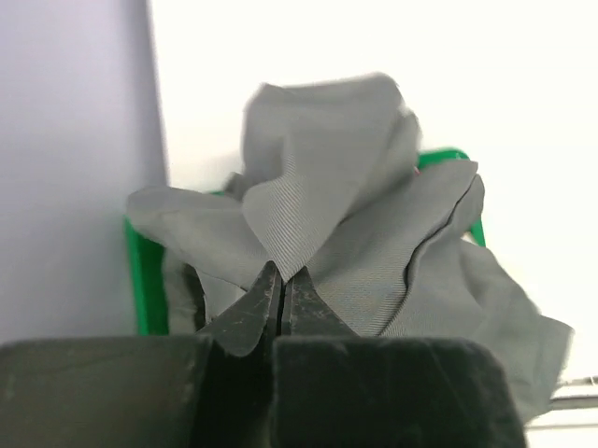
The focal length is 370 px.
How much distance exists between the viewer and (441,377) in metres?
0.03

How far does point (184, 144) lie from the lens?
0.51m

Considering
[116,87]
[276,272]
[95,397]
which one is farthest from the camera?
[116,87]

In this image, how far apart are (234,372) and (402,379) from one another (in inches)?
0.89

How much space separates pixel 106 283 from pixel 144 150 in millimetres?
192

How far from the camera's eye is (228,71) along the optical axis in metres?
0.51

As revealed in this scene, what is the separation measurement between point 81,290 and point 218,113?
0.930 ft

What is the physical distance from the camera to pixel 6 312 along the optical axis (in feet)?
0.94

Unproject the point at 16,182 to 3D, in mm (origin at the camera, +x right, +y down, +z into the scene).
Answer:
(-242, -40, 307)

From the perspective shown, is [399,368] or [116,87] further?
[116,87]

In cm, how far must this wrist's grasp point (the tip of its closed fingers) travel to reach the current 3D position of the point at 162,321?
33.3

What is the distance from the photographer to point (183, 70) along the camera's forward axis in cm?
52.0

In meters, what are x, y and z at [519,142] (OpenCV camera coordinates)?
(0.247, -0.098, 0.410)

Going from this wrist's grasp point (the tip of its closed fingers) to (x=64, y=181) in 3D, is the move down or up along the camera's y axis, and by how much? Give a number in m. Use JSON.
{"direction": "up", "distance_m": 0.063}

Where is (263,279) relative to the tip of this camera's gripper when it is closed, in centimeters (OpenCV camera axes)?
(-0.6, 0.0, -3.1)

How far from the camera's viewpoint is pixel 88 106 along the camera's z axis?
400mm

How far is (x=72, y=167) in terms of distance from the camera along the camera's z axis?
1.210 feet

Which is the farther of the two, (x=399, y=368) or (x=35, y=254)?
(x=35, y=254)

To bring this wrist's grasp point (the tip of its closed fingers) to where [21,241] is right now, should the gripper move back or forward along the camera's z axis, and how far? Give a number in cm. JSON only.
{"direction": "forward", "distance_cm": 15.6}

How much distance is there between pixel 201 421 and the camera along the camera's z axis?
3.6 centimetres

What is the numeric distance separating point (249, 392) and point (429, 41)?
1.610ft

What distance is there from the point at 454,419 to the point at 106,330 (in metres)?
0.43

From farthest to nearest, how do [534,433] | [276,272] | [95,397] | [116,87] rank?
1. [116,87]
2. [534,433]
3. [276,272]
4. [95,397]

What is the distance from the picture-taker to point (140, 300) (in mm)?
417

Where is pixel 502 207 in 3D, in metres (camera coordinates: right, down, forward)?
(0.225, -0.024, 0.408)

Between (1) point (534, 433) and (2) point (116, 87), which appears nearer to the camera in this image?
(1) point (534, 433)

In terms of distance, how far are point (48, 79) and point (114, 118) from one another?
9.2cm
